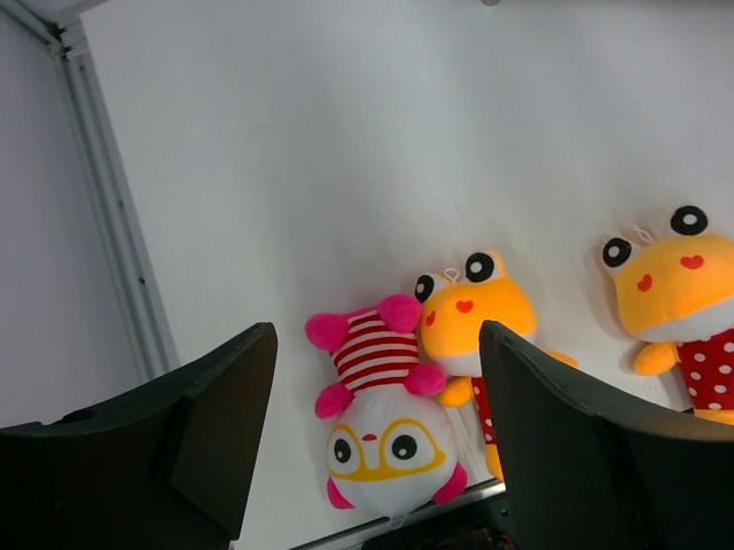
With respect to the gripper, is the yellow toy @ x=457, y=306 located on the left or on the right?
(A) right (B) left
A
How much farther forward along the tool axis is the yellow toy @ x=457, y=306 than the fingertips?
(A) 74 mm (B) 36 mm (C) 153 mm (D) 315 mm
C
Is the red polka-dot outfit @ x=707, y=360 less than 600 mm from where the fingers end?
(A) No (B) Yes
B
